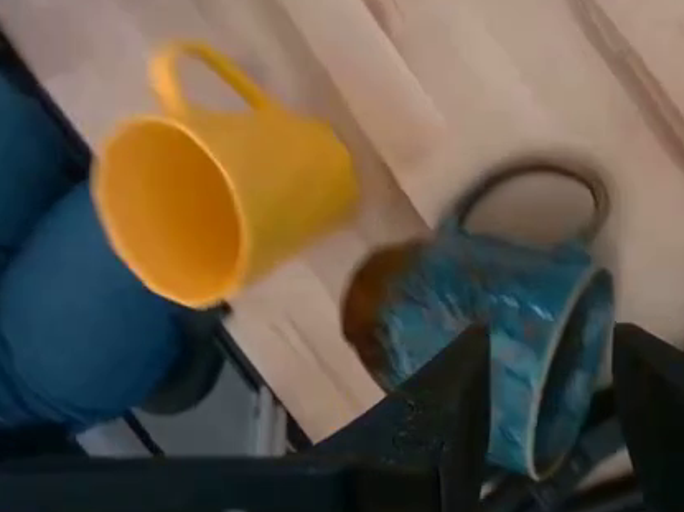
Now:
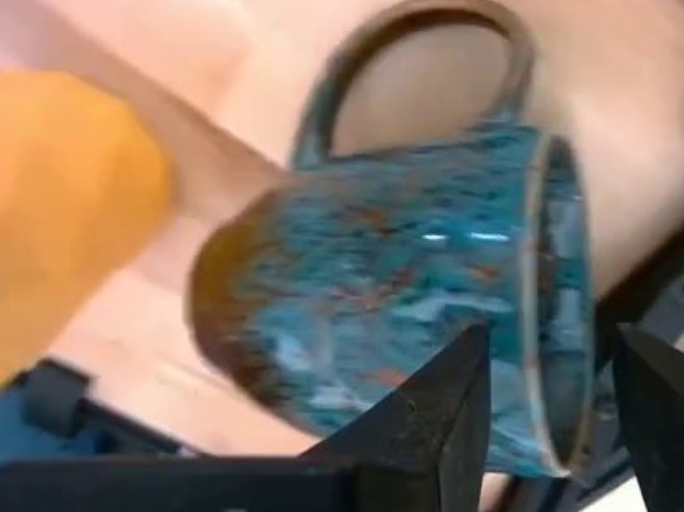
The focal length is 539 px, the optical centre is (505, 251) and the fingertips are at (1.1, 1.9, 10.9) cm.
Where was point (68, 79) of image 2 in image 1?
[321, 127]
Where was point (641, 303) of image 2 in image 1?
[606, 412]
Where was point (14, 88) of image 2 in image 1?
[289, 125]
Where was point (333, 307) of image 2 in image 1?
[443, 320]
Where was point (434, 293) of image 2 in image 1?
[498, 331]
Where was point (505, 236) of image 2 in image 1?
[551, 316]
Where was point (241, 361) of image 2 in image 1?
[370, 330]
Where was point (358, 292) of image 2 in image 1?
[456, 315]
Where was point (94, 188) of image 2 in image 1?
[319, 199]
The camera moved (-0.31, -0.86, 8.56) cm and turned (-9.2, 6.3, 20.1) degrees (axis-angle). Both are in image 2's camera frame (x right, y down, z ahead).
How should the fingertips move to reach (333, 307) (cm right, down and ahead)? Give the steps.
In image 1: (443, 320)
Lens distortion: small
With the camera's turn undone = (443, 320) rotated by (9.2, -6.3, -20.1) degrees = (397, 263)
Shift in x = 397 - 333 = 64 px
Pixels from centre = 397 - 505 = -108 px
Depth = (focal length * move right - pixels from centre * move ahead) / shift = (539 * (-0.31) - (-108) * 8.56) / 64 = (-167.09 - (-924.48)) / 64 = 757.39 / 64 = 11.8 cm
Right of the camera = (x - centre x) * depth / focal length = (333 - 505) * 11.8 / 539 = -3.8 cm
Down from the camera = (y - centre y) * depth / focal length = (307 - 251) * 11.8 / 539 = 1.2 cm
From the fingertips = (right, down, depth) - fingertips = (-3.8, 1.2, 11.8) - (1.1, 1.9, 10.9) = (-4.9, -0.7, 0.9) cm
Would the fingertips close on that exact spot? maybe
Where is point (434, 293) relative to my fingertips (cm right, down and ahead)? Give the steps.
In image 1: (498, 331)
Lens distortion: small
With the camera's turn undone = (498, 331) rotated by (9.2, -6.3, -20.1) degrees = (453, 254)
Shift in y = 254 - 293 = -39 px
Pixels from centre = 254 - 251 = 3 px
Depth = (focal length * move down - pixels from centre * move ahead) / shift = (539 * (-0.86) - 3 * 8.56) / (-39) = (-463.54 - 25.68) / (-39) = -489.22 / (-39) = 12.5 cm
Right of the camera = (x - centre x) * depth / focal length = (434 - 505) * 12.5 / 539 = -1.6 cm
Down from the camera = (y - centre y) * depth / focal length = (293 - 251) * 12.5 / 539 = 1.0 cm
From the fingertips = (right, down, depth) - fingertips = (-1.6, 1.0, 12.5) - (1.1, 1.9, 10.9) = (-2.7, -0.9, 1.6) cm
Would the fingertips close on that exact spot? no
